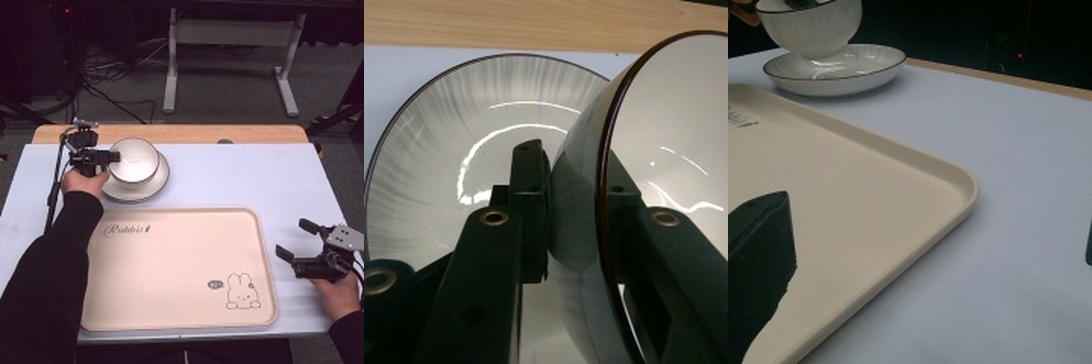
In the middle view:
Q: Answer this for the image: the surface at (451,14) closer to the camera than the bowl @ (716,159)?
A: No
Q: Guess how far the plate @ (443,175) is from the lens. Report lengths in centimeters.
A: ~16.3 cm
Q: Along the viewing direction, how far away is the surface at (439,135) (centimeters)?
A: ~16.2 cm
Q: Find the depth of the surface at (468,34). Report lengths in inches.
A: ~9.4 in
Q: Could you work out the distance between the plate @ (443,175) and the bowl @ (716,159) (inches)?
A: ~5.1 in
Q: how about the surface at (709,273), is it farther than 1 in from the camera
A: Yes
